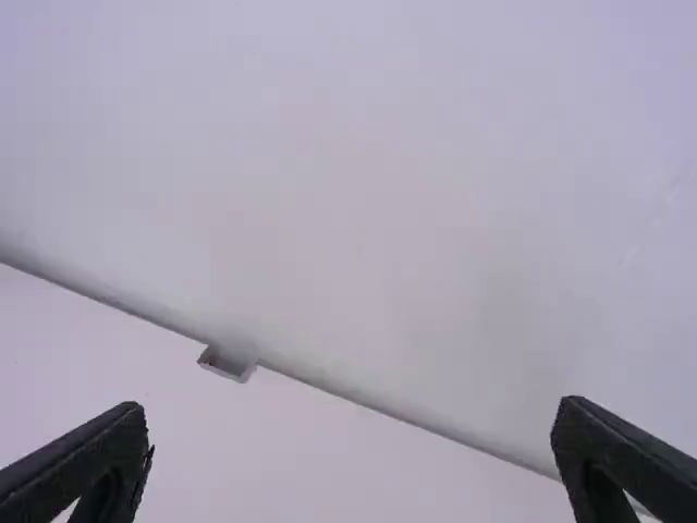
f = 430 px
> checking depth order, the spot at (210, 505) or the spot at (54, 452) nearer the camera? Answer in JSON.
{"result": "spot at (54, 452)"}
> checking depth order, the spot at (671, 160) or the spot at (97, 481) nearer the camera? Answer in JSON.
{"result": "spot at (97, 481)"}
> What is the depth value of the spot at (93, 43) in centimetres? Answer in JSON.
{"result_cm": 38.5}
